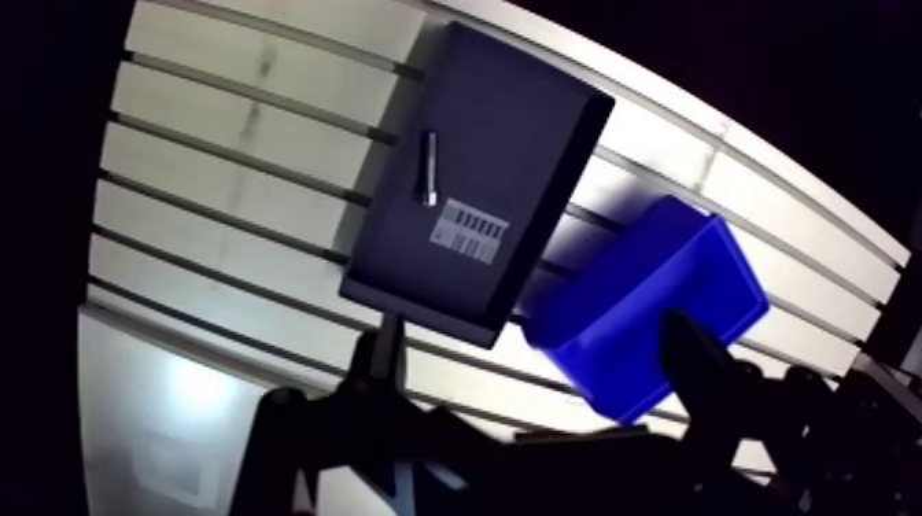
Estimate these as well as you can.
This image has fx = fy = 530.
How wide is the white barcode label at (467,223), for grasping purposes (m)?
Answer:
Just about 0.035 meters.
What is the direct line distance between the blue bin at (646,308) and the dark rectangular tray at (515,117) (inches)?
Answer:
Close to 7.9 inches.
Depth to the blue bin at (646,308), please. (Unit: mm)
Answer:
428 millimeters.
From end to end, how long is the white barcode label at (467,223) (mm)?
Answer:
Around 52 millimeters long.
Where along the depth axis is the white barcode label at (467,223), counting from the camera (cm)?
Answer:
It's about 38.7 centimeters away.
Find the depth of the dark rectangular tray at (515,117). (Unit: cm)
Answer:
The depth is 36.0 centimeters.
